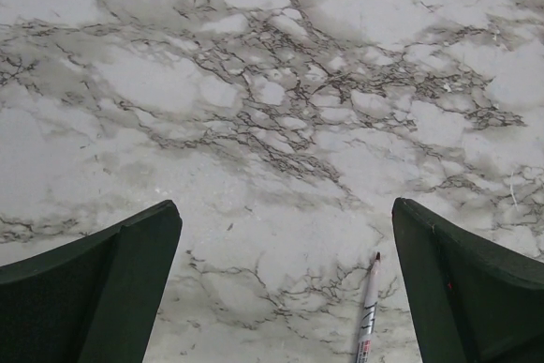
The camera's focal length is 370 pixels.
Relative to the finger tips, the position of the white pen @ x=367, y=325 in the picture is lower.
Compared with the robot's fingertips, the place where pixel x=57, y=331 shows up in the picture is lower.
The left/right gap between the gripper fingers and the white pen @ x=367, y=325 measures 58 mm to the right.
